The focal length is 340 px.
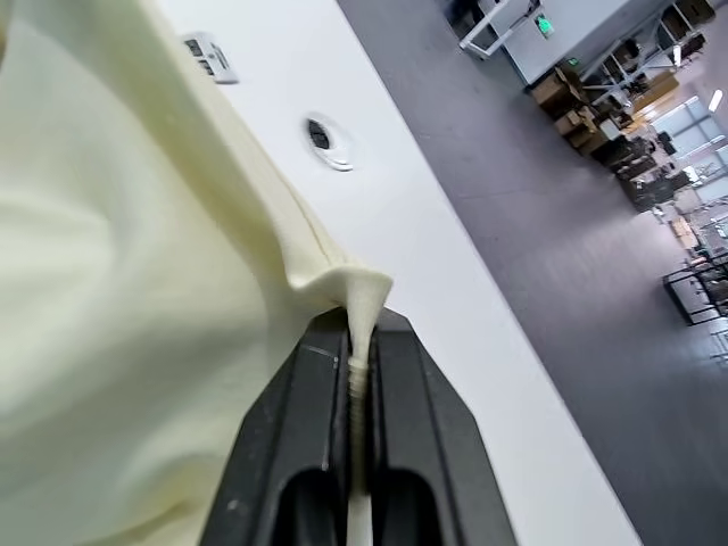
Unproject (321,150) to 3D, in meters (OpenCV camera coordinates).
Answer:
(-0.035, -0.118, 0.288)

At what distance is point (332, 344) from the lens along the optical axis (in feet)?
0.231

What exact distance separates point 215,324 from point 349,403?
0.042 metres

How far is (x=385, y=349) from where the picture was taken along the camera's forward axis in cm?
7.0

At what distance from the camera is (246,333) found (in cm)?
9.3

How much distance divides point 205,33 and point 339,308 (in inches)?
11.30

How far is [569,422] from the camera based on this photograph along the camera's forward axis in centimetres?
35.0

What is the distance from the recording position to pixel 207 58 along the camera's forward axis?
0.248 metres

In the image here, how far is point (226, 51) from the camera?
0.265 metres

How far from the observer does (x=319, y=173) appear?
276 mm

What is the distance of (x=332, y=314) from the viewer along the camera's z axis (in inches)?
3.12

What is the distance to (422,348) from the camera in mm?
70

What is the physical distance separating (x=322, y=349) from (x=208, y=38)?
297 millimetres

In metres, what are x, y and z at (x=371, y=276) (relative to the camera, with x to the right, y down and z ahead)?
(0.002, -0.004, 0.080)

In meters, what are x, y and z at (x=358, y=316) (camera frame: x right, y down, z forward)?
(-0.001, 0.006, 0.077)
